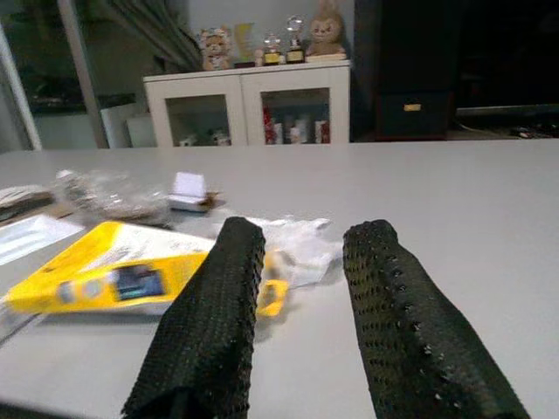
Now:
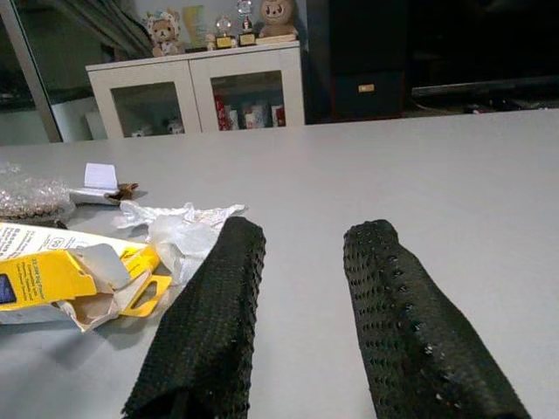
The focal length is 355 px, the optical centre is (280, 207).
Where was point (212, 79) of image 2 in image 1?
[262, 94]
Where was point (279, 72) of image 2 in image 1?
[327, 89]
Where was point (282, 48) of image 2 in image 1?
[332, 66]
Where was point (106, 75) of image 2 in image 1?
[161, 86]
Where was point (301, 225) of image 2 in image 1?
hidden
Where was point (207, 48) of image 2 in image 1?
[255, 63]
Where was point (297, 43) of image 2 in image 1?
[347, 62]
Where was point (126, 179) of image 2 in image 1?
hidden
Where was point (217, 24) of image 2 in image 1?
[266, 41]
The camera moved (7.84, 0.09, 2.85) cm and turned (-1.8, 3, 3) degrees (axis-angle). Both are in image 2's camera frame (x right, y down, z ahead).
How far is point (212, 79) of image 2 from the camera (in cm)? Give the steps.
Same point in image 1: (262, 94)
Lens distortion: small
Without the rotation = (262, 94) rotated by (1.8, -3, -3) degrees = (237, 83)
Parallax in x = 237 - 212 = 25 px
Pixels from centre = 237 - 280 = -43 px
Depth = (focal length * move right - pixels from centre * move ahead) / parallax = (355 * 7.84 - (-43) * 2.85) / 25 = (2783.2 - (-122.55)) / 25 = 2905.75 / 25 = 116.2 cm
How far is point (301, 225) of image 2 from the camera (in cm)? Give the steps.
Same point in image 1: hidden, so can't triangulate
Depth by eye ~ 35.5 cm
